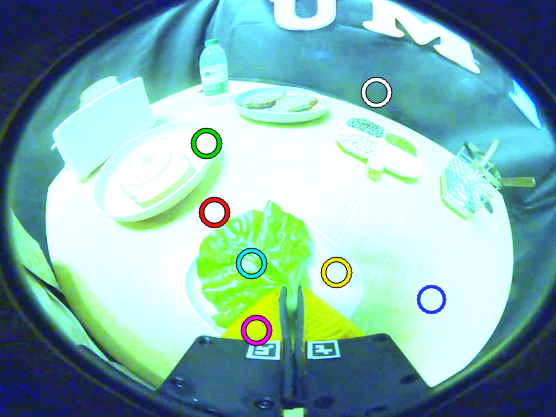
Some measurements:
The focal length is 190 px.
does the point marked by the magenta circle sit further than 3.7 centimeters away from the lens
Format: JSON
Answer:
{"result": true}
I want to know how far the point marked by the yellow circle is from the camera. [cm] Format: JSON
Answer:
{"result_cm": 16.4}
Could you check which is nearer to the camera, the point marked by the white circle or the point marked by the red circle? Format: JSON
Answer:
{"result": "point marked by the red circle"}
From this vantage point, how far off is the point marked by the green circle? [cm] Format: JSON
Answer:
{"result_cm": 26.5}
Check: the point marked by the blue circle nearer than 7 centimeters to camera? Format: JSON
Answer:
{"result": false}
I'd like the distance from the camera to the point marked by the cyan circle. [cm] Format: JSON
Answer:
{"result_cm": 15.6}
